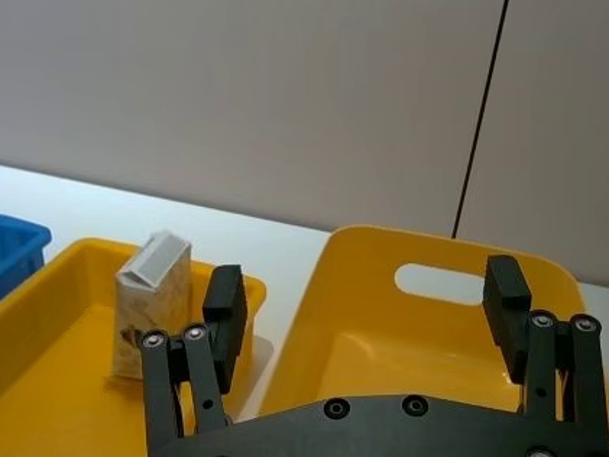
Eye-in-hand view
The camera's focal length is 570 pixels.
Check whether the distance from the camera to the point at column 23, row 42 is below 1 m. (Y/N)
Y
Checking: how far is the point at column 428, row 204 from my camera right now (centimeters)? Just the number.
64.5
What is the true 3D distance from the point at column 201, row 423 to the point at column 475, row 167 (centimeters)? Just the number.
52.4
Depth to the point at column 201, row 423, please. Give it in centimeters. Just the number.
13.6
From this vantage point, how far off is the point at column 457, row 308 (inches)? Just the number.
19.7
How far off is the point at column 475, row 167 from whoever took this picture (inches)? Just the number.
23.8
